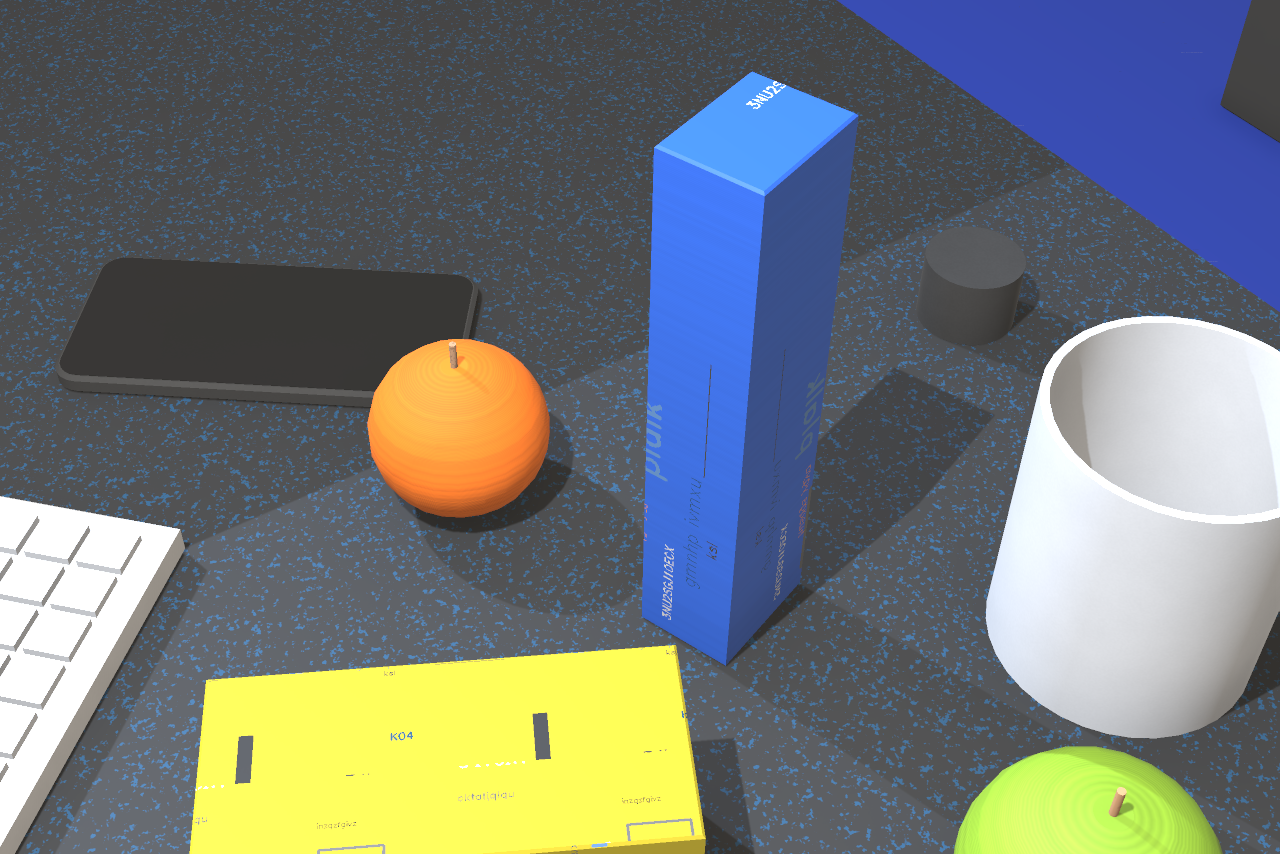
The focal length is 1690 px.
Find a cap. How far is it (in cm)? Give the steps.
Location: (970, 285)
Edges: (960, 343), (981, 228)
Span in the image = sqrt((981 - 960)^2 + (343 - 228)^2) = 117 px
Real span: about 4.8 cm
Depth = focal length * real span / span in the image = 1690 * 4.8 / 117 = 69.3 cm
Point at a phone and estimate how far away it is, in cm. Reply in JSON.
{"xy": [257, 329], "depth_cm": 66.8}
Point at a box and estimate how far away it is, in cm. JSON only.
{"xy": [739, 354], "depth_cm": 46.8}
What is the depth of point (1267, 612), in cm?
51.5
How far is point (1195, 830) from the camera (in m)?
0.45
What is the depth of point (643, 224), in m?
0.73
